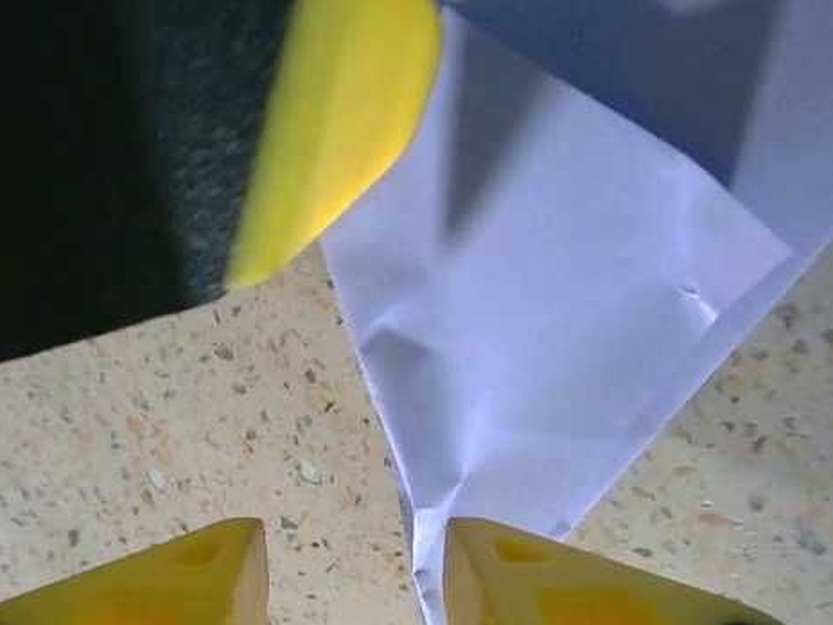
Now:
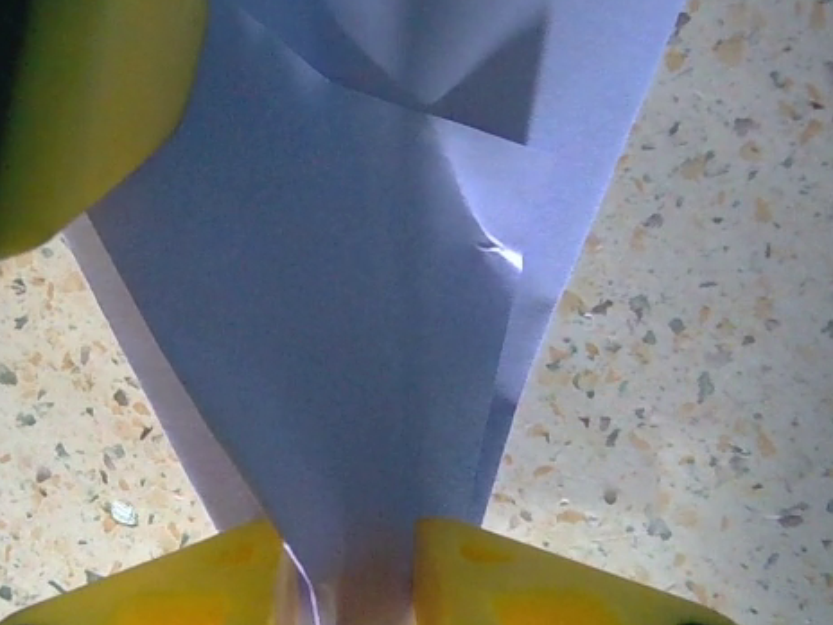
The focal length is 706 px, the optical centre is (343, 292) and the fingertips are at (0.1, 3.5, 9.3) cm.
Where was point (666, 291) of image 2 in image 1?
[819, 301]
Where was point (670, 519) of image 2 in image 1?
[825, 535]
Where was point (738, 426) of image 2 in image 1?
out of view
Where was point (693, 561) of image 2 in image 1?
out of view
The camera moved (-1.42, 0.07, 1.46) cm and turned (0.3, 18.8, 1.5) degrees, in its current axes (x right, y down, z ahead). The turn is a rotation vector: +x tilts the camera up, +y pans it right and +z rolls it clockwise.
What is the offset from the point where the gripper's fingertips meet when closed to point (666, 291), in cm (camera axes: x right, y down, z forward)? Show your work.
Same point in image 1: (819, 301)
Lens distortion: small
With the camera's turn undone = (819, 301) rotated by (-0.3, -18.8, -1.5) degrees = (535, 295)
Parallax in x = 535 - 666 = -131 px
Pixels from centre = 535 - 343 = 192 px
Depth = (focal length * move right - pixels from centre * move ahead) / parallax = (706 * (-1.42) - 192 * 1.46) / (-131) = (-1002.52 - 280.32) / (-131) = -1282.84 / (-131) = 9.8 cm
Right of the camera = (x - centre x) * depth / focal length = (666 - 343) * 9.8 / 706 = 4.5 cm
Down from the camera = (y - centre y) * depth / focal length = (291 - 292) * 9.8 / 706 = 0.0 cm
Offset = (right, down, depth) - fingertips = (4.5, 0.0, 9.8) - (0.1, 3.5, 9.3) = (4.4, -3.5, 0.5) cm
Would the fingertips close on that exact spot? no
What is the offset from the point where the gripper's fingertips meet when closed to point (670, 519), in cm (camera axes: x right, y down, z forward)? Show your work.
Same point in image 1: (825, 535)
Lens distortion: small
With the camera's turn undone = (825, 535) rotated by (-0.3, -18.8, -1.5) degrees = (545, 496)
Parallax in x = 545 - 670 = -125 px
Pixels from centre = 545 - 343 = 202 px
Depth = (focal length * move right - pixels from centre * move ahead) / parallax = (706 * (-1.42) - 202 * 1.46) / (-125) = (-1002.52 - 294.92) / (-125) = -1297.44 / (-125) = 10.4 cm
Right of the camera = (x - centre x) * depth / focal length = (670 - 343) * 10.4 / 706 = 4.8 cm
Down from the camera = (y - centre y) * depth / focal length = (519 - 292) * 10.4 / 706 = 3.3 cm
Offset = (right, down, depth) - fingertips = (4.8, 3.3, 10.4) - (0.1, 3.5, 9.3) = (4.7, -0.2, 1.1) cm
Would the fingertips close on that exact spot? maybe
